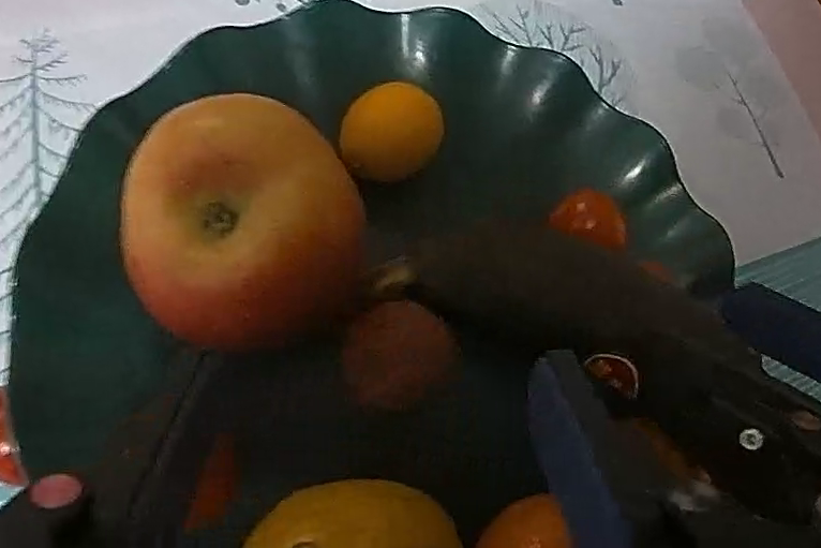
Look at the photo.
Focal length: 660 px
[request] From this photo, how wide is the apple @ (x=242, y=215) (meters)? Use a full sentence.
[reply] The real-world width of the apple @ (x=242, y=215) is close to 0.061 meters.
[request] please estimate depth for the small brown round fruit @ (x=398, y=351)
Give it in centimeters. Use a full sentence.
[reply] The small brown round fruit @ (x=398, y=351) has a depth from the camera of 17.4 centimeters.
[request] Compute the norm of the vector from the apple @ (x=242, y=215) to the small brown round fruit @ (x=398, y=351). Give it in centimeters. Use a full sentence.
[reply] The 3D distance between the apple @ (x=242, y=215) and the small brown round fruit @ (x=398, y=351) comes to 5.7 centimeters.
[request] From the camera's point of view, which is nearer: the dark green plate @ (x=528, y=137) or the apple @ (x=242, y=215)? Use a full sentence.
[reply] The dark green plate @ (x=528, y=137) and the apple @ (x=242, y=215) differ in depth, and the closer of them is the apple.
